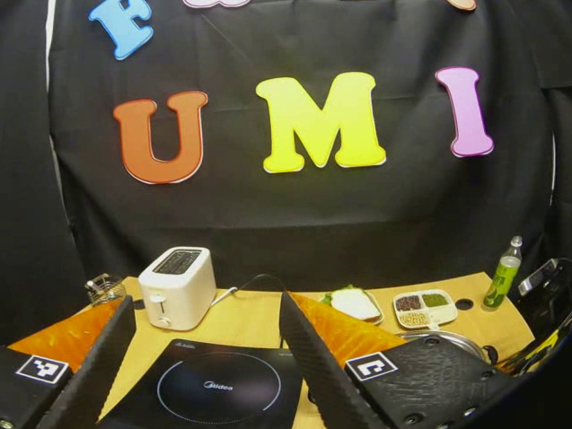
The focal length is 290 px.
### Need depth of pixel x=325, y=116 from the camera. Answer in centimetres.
Its depth is about 70.9 cm.

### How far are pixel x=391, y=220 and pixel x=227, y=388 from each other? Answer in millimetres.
About 616 mm apart.

